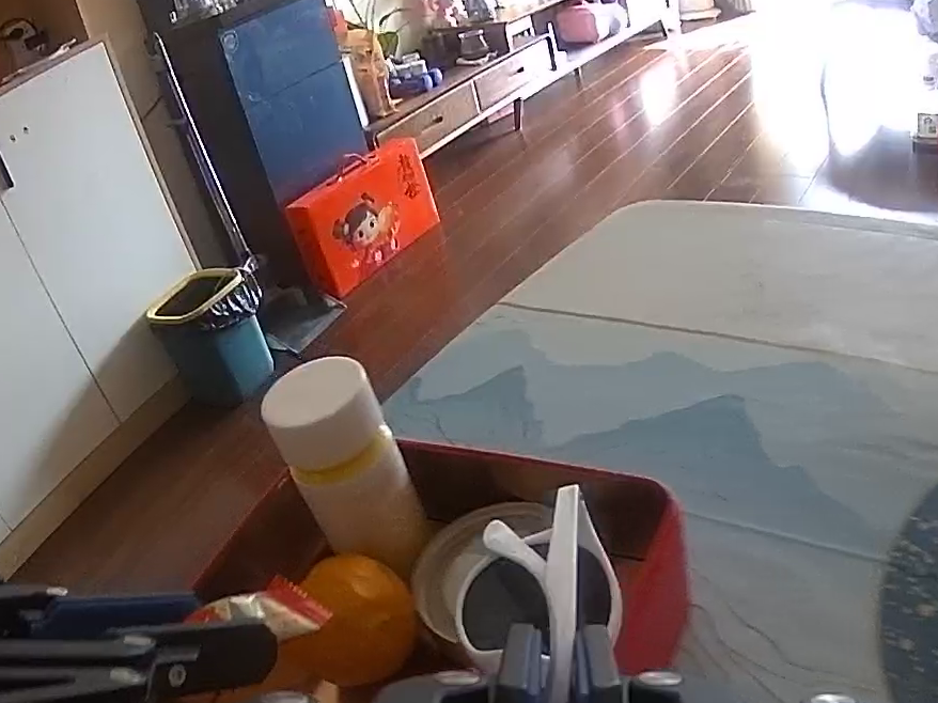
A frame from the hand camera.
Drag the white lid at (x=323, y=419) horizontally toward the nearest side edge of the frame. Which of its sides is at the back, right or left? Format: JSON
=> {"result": "right"}
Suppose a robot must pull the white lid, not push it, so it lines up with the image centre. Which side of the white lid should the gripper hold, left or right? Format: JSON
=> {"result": "right"}
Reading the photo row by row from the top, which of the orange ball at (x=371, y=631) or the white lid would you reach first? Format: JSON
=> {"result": "the white lid"}
